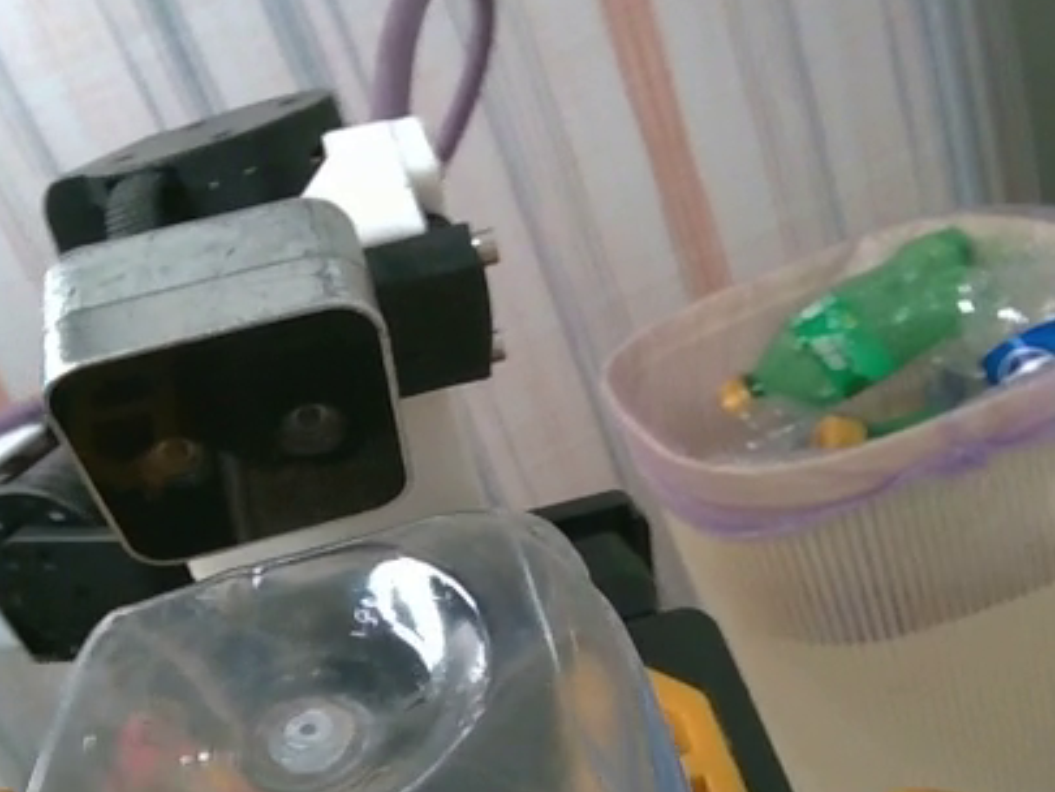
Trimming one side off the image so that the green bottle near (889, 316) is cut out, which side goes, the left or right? right
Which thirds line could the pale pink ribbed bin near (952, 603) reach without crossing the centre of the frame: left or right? right
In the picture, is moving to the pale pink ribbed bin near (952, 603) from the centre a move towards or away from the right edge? towards
